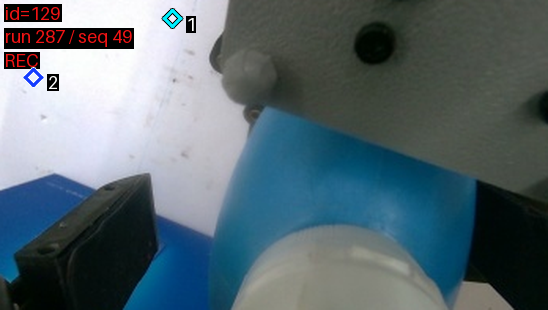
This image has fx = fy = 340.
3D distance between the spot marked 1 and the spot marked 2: 160 mm
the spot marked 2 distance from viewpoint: 354 mm
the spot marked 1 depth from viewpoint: 335 mm
